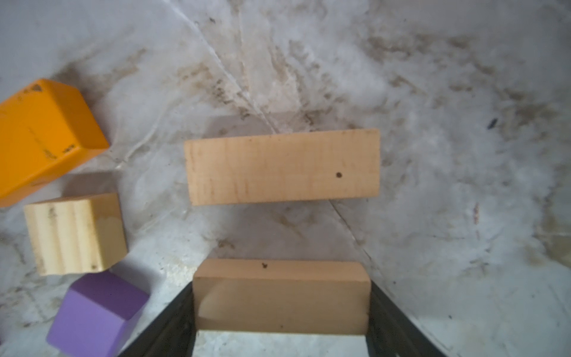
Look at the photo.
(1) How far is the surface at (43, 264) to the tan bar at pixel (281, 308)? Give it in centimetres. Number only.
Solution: 10.4
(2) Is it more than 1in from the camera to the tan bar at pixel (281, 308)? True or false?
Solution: True
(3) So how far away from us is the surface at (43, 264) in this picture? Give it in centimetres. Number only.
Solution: 8.6
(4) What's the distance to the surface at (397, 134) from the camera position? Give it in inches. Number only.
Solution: 3.5
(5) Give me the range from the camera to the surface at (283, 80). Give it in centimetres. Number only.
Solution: 8.7
